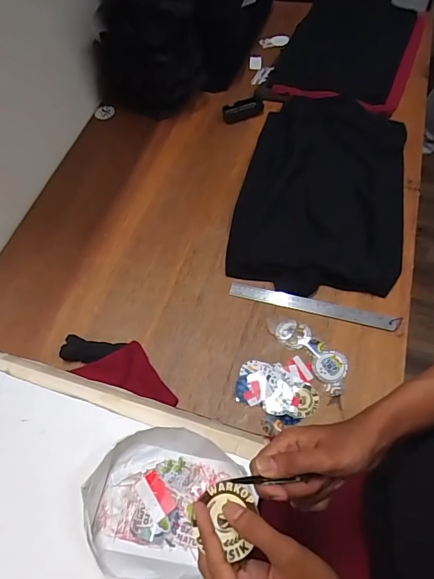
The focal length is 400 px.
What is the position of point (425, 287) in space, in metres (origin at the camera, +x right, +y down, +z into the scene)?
(0.865, -0.010, 1.666)

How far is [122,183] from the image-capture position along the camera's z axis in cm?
102.9

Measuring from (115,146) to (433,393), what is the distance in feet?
3.311

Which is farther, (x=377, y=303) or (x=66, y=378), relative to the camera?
(x=377, y=303)

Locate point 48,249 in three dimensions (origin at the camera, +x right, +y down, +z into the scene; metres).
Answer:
(-0.392, -0.092, 0.940)

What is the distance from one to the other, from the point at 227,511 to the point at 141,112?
1.079m

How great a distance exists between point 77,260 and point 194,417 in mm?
510

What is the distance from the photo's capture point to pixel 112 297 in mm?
847

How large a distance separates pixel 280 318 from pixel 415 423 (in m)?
0.407

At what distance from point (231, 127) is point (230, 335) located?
1.985 ft

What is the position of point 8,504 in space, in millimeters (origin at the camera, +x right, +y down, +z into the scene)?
(-267, 275, 516)

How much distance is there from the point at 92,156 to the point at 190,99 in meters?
0.309

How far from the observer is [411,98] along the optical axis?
1090mm

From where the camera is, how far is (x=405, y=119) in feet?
3.472

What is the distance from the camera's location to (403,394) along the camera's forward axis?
416mm

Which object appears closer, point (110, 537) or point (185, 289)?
point (110, 537)

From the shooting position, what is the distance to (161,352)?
2.552 feet

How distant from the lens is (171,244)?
90.8 centimetres

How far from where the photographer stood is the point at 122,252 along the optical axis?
0.904 m

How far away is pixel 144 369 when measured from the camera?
754mm

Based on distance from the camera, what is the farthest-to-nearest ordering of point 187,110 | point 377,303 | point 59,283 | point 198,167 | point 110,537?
point 187,110 → point 198,167 → point 59,283 → point 377,303 → point 110,537

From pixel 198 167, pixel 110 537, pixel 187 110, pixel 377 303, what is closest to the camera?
pixel 110 537

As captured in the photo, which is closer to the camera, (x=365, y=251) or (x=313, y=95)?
(x=365, y=251)
